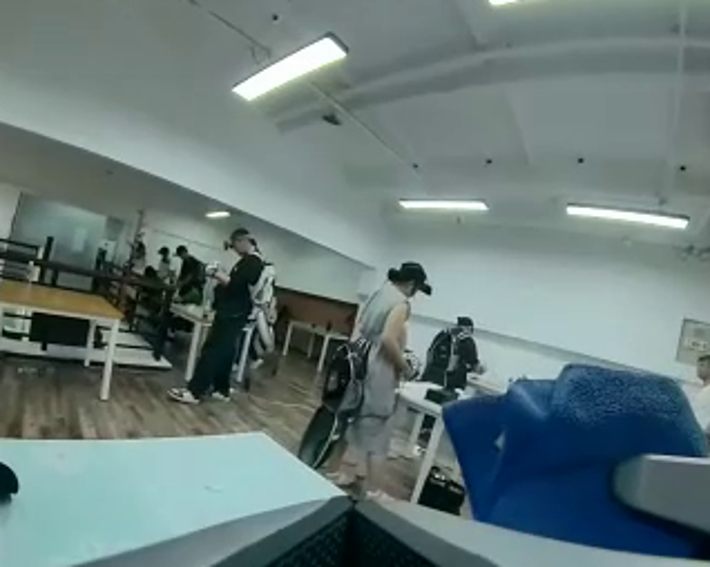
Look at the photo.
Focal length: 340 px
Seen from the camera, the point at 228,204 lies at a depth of 4.03 m.
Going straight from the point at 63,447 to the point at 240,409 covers 2.68 m.
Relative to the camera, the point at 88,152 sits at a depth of 2.79 m.
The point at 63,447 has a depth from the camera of 0.56 m.
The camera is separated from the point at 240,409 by 3.04 m.
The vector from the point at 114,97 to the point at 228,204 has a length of 1.75 m.
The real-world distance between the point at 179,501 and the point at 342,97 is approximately 3.80 m.
